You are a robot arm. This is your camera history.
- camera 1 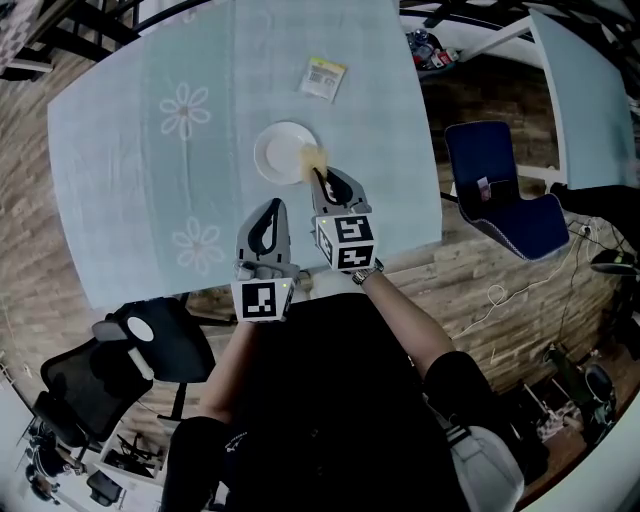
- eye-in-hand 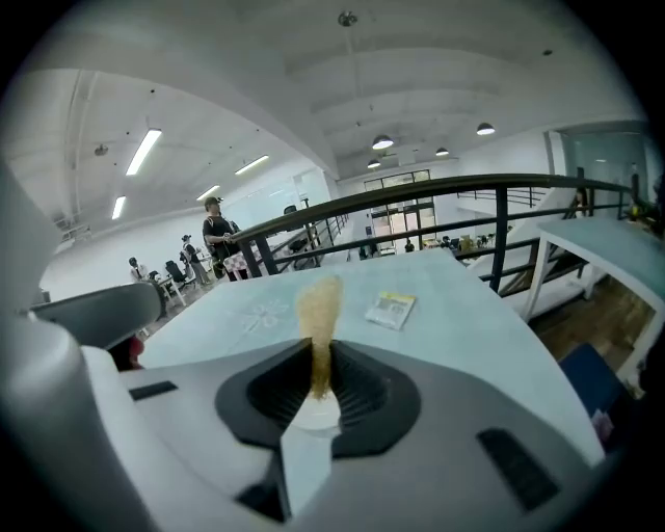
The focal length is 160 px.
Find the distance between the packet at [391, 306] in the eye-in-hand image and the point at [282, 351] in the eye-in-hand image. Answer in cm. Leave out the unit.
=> 30
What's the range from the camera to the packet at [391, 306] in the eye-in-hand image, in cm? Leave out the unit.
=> 32
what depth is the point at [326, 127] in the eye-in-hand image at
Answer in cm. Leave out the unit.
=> 327
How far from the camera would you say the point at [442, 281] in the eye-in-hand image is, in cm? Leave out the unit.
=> 34
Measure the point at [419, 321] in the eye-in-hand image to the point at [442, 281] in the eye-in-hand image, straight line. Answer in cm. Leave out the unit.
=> 15
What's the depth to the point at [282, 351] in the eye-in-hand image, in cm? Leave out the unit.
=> 8
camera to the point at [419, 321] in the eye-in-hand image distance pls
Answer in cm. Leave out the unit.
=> 27
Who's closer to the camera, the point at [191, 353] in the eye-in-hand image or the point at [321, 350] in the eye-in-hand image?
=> point at [321, 350] in the eye-in-hand image
